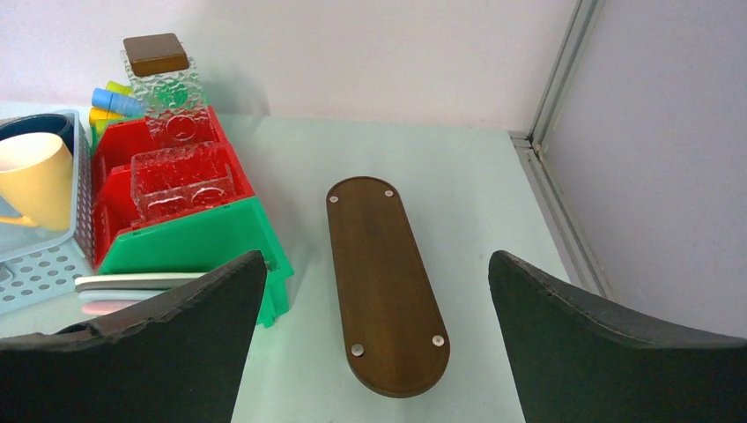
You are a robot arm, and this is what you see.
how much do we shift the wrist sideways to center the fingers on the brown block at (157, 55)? Left by 26.0 centimeters
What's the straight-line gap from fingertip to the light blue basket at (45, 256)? Around 40.2 centimeters
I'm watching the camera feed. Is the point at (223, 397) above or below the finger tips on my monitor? Below
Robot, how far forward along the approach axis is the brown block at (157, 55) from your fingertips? Around 34.6 centimeters
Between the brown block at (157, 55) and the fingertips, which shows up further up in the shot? The brown block at (157, 55)
